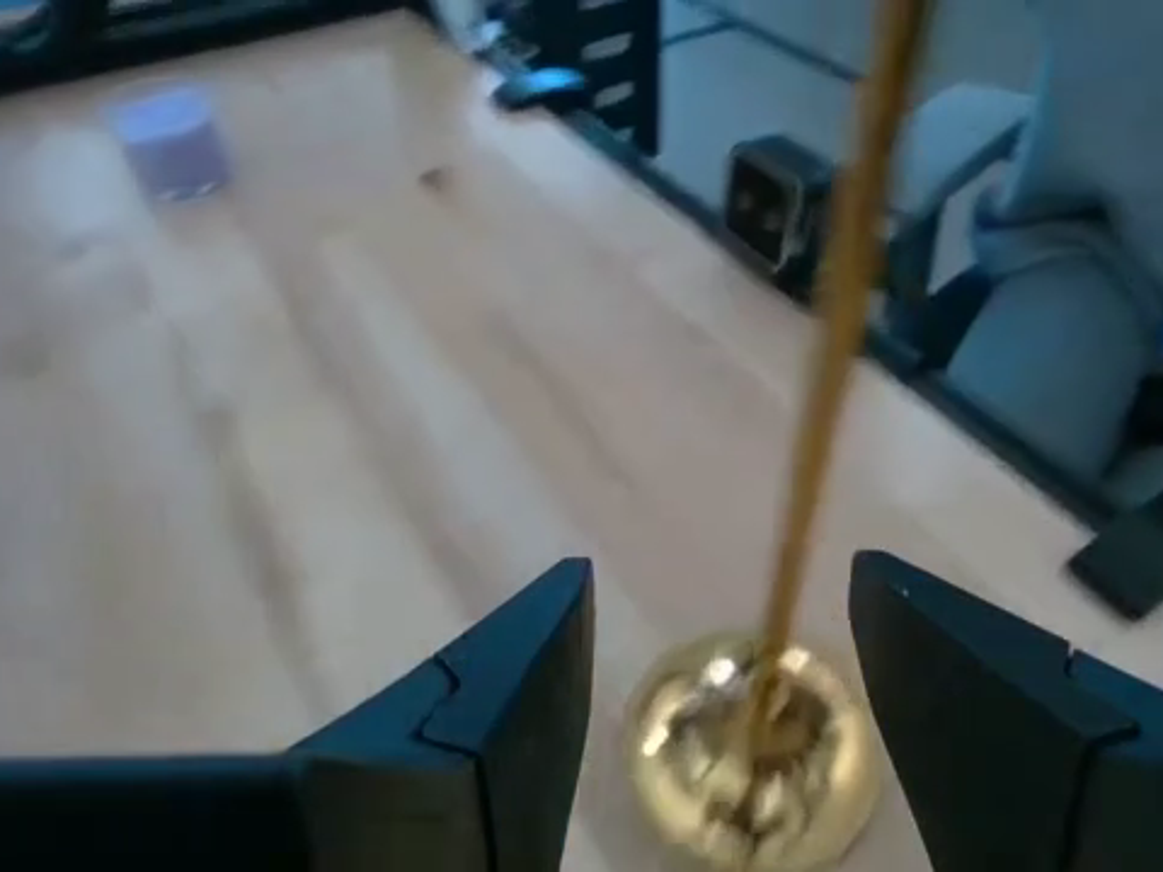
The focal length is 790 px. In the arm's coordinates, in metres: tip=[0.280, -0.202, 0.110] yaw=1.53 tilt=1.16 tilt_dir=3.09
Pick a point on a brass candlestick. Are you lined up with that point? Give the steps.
Brass candlestick: pixel (752, 749)
Spot straight below the gripper: (683, 870)
Error right in the picture ≈ 0.017 m
Error up in the picture ≈ 0.023 m
Picture right, in the arm's axes = (cos(yaw), sin(yaw)) = (cos(1.53), sin(1.53)) = (0.041, 0.999)
Picture up, in the arm's axes = (-sin(yaw), cos(yaw)) = (-0.999, 0.041)
Move = error right * picture right + error up * picture up = 0.017 * (0.041, 0.999) + 0.023 * (-0.999, 0.041) = (-0.022, 0.018) m
New position = tip + move = (0.280, -0.202) + (-0.022, 0.018) = (0.258, -0.184) m
Distance to move = sqrt((-0.022)^2 + 0.018^2) = 0.028 m
Lined up (within 0.02 m)? 0.028 >= 0.02, so no
